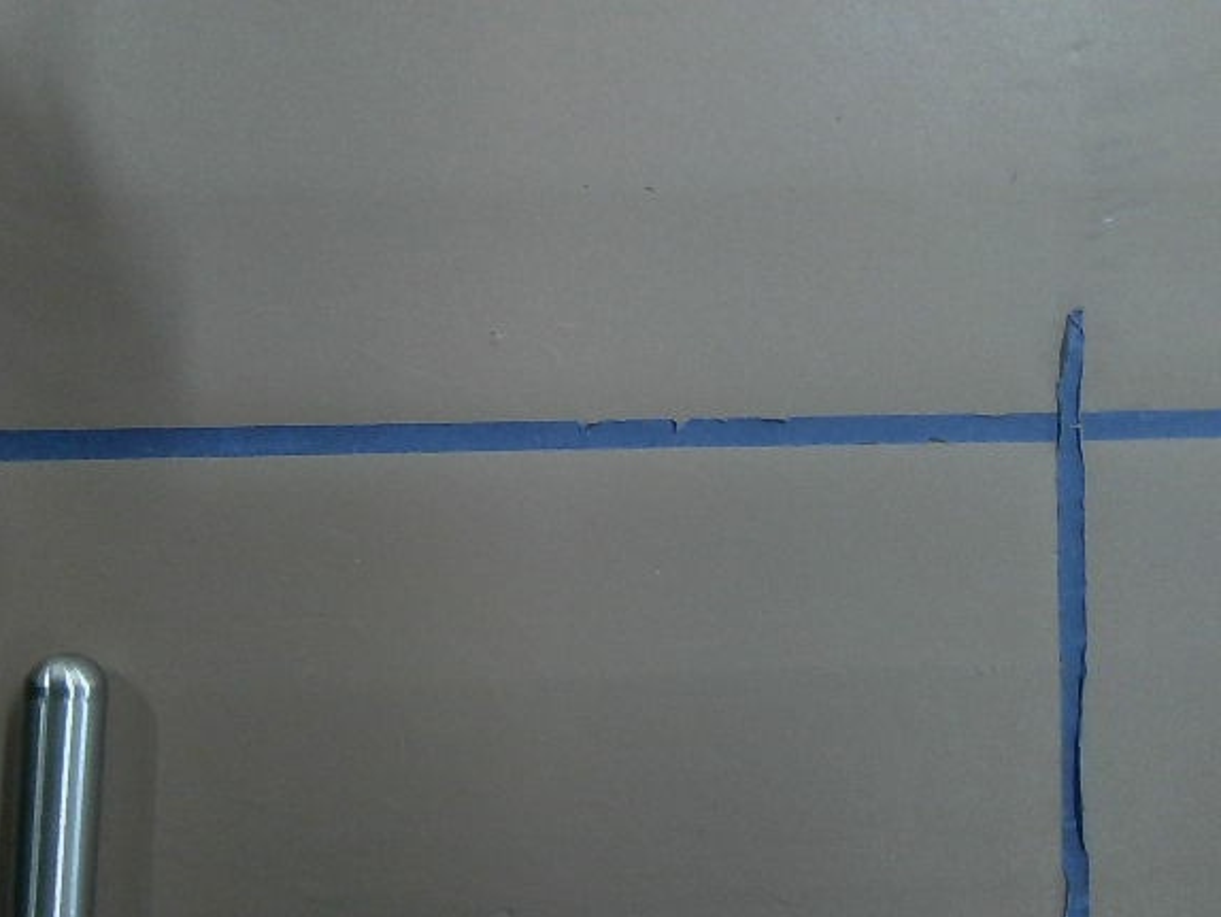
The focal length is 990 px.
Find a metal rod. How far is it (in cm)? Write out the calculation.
Pixel: (64, 690)
Edges: (19, 835), (95, 840)
Size in pixels = √((95 − 19)² + (840 − 835)²) = 76 px
Actual size ≈ 2.2 cm
Distance from the camera = focal length × actual size ÷ size in pixels = 990 × 2.2 ÷ 76 = 28.7 cm
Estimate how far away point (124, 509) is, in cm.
32.1
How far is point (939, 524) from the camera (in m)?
0.335
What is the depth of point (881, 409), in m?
0.334
